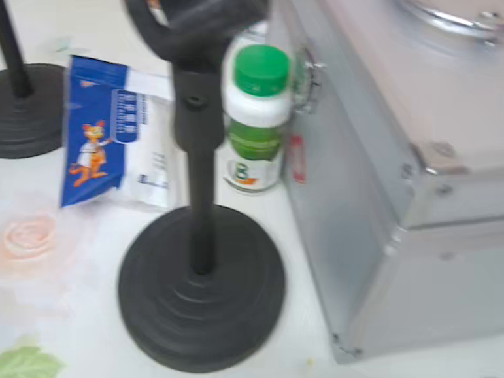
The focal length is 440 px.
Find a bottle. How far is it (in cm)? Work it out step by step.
Pixel: (258, 95)
Opposite edges: (257, 44), (257, 191)
Apparent size = 191 - 44 = 147 px
Real size ≈ 11.0 cm
Depth = focal length * real size / apparent size = 440 * 11.0 / 147 = 32.9 cm
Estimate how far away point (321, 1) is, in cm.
26.2
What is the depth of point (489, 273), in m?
0.230
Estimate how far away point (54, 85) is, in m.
0.404
